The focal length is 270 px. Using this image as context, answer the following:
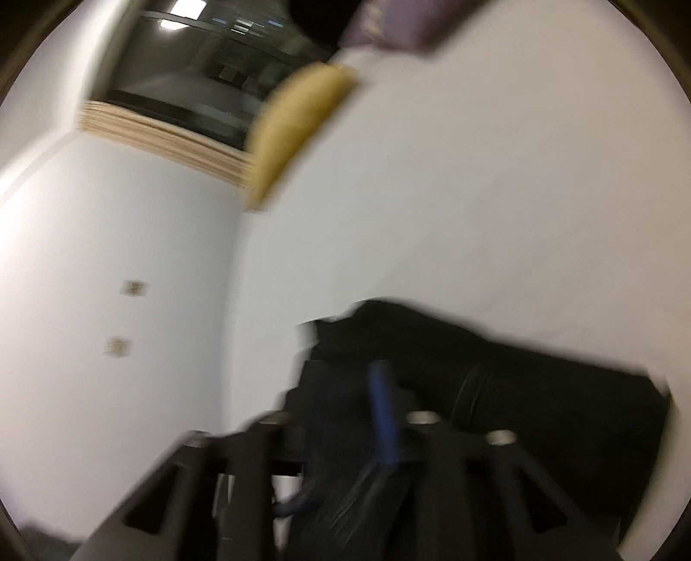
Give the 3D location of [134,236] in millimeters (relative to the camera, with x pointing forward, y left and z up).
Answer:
(1400, 1484, 450)

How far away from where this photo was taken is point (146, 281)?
1.356 metres

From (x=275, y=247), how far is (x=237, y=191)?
7.138ft

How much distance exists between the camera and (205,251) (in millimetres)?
1753

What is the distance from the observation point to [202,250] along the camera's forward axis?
1741mm

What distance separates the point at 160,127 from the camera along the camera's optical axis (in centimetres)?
161.8

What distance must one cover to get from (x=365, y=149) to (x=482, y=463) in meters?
0.388

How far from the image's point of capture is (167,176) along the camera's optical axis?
1789 millimetres

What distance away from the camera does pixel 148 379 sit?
1.130m

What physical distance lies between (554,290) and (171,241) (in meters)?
2.050

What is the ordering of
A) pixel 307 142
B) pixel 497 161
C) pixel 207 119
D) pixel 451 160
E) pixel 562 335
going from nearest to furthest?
pixel 562 335 < pixel 497 161 < pixel 451 160 < pixel 307 142 < pixel 207 119

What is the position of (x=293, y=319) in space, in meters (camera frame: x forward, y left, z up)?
(0.353, 0.070, -0.025)

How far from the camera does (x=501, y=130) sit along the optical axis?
6.42 inches

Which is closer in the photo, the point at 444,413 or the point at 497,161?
the point at 444,413

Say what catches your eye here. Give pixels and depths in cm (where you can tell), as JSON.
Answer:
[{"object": "pants", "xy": [539, 388], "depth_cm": 9.0}, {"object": "wall", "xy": [108, 258]}, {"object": "dark window", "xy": [194, 64]}]

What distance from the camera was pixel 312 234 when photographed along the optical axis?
15.17 inches

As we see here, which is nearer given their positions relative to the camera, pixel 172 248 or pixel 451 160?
pixel 451 160

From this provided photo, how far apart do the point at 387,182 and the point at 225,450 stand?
0.938 ft
